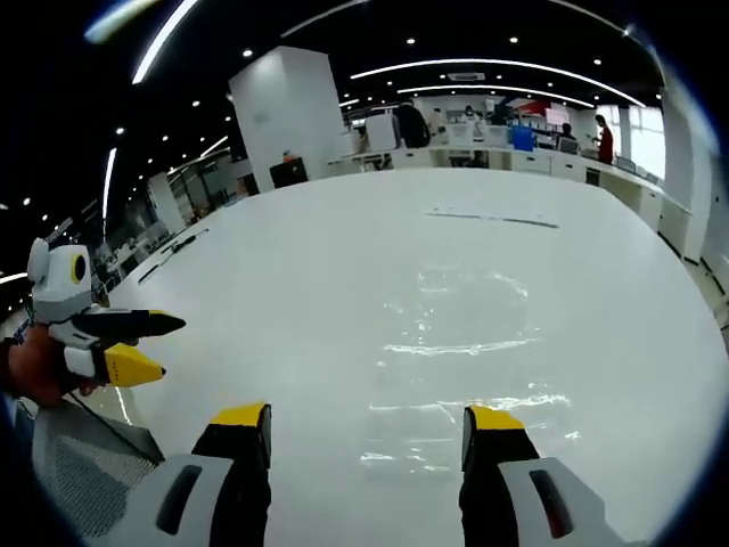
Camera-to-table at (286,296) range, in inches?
approx. 13.3 inches
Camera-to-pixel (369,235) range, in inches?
approx. 17.8 inches
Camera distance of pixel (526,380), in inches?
approx. 6.4 inches
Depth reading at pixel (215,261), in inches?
approx. 21.5 inches
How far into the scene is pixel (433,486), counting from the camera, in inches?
approx. 4.7 inches
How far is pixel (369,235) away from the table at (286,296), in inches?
approx. 8.0 inches
